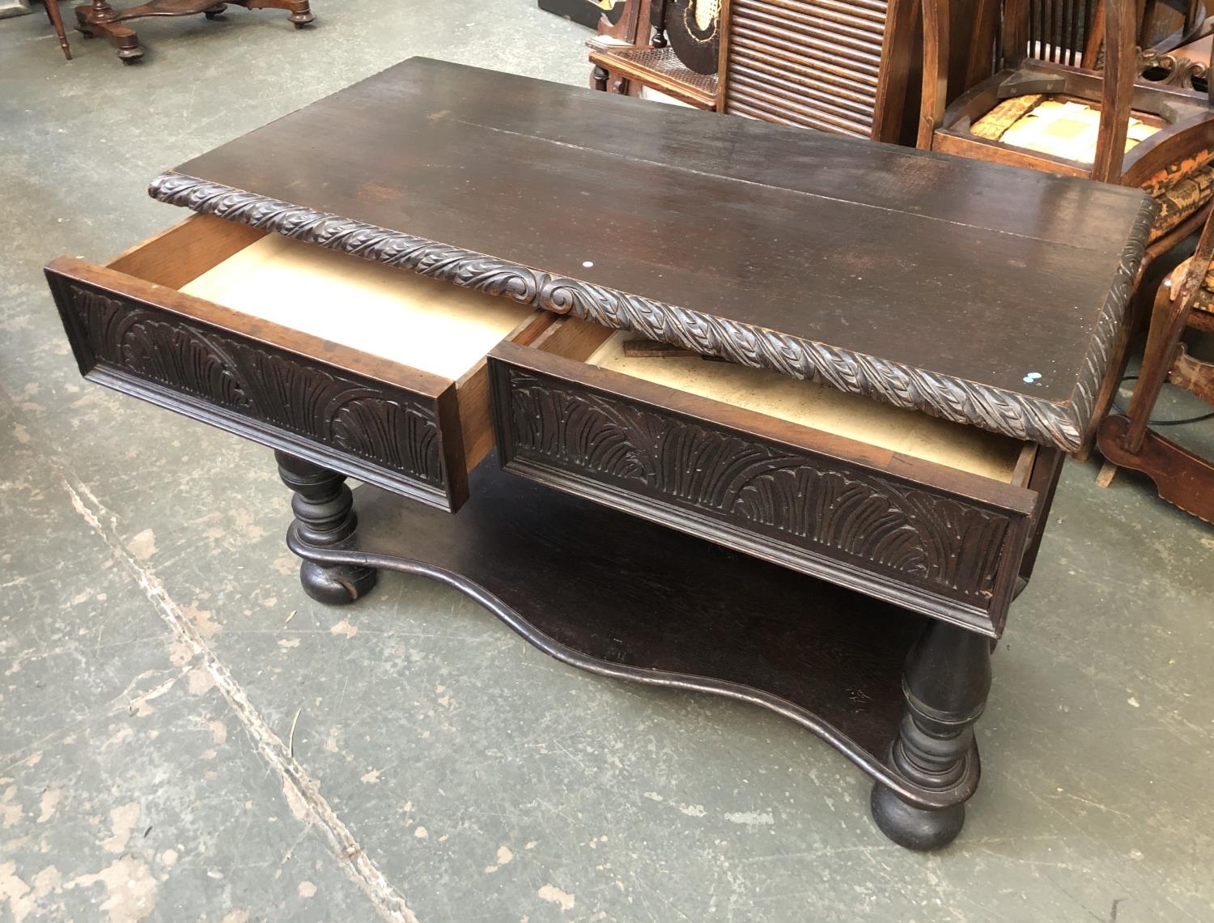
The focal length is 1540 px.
> What's the physical length of the bun foot @ column 915, row 821?
[A] 0.2 ft [B] 1.0 ft [C] 0.4 ft [D] 0.6 ft
C
> What is the longest measurement of the table top?
[A] 18.2 ft [B] 38.8 ft [C] 4.0 ft [D] 8.5 ft
C
> Need depth of the bun foot @ column 915, row 821 from the camera.
[A] 6.3 ft [B] 4.0 ft
A
> How distant is the table top @ column 711, row 233 from the carved rope edge molding @ column 694, row 325?
[A] 0.7 ft [B] 1.2 ft
A
> Roughly how long would you say the carved rope edge molding @ column 694, row 325 is?
[A] 34.5 ft [B] 7.7 ft [C] 3.6 ft [D] 16.3 ft
C
